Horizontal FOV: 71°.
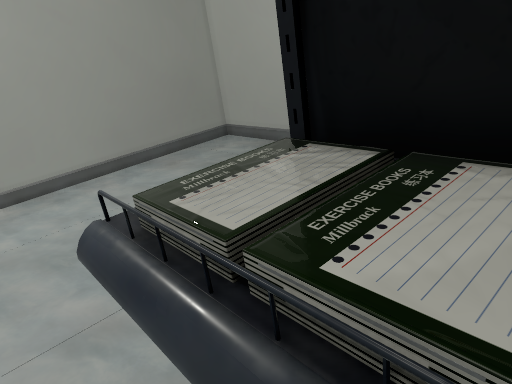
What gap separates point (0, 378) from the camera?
0.975 m

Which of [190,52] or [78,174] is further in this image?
[190,52]

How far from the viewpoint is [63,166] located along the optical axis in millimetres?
2517

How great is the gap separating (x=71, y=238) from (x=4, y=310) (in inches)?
20.19

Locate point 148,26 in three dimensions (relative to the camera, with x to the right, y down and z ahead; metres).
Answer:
(-0.808, -1.244, 2.717)

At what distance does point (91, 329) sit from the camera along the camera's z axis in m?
1.106

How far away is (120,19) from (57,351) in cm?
231.9

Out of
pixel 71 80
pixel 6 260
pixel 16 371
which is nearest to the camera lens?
pixel 16 371

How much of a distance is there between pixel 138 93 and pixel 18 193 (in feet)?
3.551

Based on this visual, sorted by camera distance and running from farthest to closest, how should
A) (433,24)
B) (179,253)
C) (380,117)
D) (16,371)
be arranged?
(16,371)
(380,117)
(433,24)
(179,253)

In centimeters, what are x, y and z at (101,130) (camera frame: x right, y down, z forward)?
(-112.8, -44.9, 263.8)

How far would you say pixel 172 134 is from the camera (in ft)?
9.900

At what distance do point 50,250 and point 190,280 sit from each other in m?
1.672

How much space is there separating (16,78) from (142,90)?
818 millimetres

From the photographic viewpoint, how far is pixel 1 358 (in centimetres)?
104.6

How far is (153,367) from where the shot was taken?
93.3 cm

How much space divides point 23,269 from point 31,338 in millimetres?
523

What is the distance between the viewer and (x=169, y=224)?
29.4 cm

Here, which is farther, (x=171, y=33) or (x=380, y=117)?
(x=171, y=33)

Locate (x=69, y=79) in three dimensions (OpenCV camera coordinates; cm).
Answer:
(-125.9, -75.9, 243.8)

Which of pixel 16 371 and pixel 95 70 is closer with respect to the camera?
pixel 16 371

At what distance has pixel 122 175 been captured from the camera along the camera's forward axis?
2624 mm

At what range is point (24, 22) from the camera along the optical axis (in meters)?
2.218
